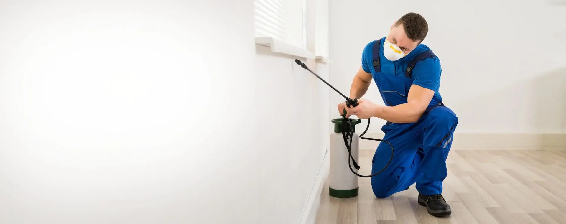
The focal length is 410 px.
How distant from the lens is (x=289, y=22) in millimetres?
2002

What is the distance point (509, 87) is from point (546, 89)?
0.32 metres

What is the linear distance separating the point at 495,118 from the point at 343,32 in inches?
62.0

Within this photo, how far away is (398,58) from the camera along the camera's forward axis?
2.00 m

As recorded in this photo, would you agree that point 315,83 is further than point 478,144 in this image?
No

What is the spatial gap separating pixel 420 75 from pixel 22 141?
1896 millimetres

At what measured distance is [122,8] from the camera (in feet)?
1.33

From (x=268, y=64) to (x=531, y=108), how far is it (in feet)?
11.2

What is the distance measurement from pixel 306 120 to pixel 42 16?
5.19 feet

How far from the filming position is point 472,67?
363cm

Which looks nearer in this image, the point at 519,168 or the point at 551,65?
the point at 519,168

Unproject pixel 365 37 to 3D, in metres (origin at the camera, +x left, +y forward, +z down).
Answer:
(-0.75, 3.70, -0.67)

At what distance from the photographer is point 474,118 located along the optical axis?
3695mm

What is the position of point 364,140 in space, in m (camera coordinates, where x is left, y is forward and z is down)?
(-0.76, 3.80, 0.27)

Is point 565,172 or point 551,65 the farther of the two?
point 551,65

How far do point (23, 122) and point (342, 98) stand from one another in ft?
11.7

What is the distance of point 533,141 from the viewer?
3.62 metres

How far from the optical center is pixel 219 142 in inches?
27.0

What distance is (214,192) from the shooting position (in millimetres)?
664

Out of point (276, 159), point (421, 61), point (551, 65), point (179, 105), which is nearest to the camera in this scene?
point (179, 105)

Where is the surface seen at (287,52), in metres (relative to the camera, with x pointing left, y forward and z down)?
(-0.01, 1.14, -0.17)

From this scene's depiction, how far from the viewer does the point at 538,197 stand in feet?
7.38

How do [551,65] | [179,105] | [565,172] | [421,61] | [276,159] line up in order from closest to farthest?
1. [179,105]
2. [276,159]
3. [421,61]
4. [565,172]
5. [551,65]
